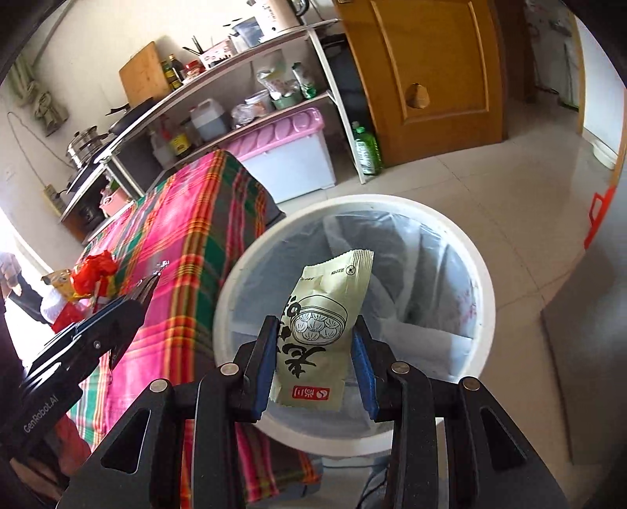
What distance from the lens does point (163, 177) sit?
1116 mm

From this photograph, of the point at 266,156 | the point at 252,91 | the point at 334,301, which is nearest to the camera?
the point at 334,301

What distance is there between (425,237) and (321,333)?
0.551ft

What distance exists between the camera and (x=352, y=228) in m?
0.269

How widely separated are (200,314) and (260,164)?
887mm

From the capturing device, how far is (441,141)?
92.5cm

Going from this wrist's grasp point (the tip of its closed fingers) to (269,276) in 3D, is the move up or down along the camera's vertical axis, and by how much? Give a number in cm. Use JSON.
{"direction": "up", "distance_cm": 2.2}

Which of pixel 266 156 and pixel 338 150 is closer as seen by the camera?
pixel 266 156

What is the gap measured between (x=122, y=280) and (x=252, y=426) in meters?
0.261

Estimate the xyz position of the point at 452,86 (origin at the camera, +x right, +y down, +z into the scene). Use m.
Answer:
(0.622, -0.784, 0.710)

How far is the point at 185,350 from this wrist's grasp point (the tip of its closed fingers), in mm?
106

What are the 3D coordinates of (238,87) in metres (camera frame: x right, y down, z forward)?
(-0.384, -0.922, 0.977)

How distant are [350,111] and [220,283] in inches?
39.07

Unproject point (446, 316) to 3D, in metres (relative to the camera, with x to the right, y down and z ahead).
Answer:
(0.137, 0.054, 0.214)

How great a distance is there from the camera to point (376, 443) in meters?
0.111

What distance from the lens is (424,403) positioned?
5.7 centimetres

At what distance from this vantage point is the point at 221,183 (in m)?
0.360

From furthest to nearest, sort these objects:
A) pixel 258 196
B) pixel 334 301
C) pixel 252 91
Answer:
pixel 252 91
pixel 258 196
pixel 334 301

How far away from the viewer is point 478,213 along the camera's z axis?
713 mm

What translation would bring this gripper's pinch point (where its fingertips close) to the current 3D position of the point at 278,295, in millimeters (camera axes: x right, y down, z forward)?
(-40, 1, 149)

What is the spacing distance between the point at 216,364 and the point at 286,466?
0.377 ft

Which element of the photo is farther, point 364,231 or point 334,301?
point 364,231

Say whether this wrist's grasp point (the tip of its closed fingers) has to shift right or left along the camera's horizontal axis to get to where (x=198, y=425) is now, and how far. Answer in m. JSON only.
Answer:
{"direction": "left", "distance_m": 0.032}

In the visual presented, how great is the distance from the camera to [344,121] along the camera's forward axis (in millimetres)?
806

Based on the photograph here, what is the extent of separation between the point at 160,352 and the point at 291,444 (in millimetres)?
121

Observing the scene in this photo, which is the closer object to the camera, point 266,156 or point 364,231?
point 364,231

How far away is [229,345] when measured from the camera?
19.6 cm
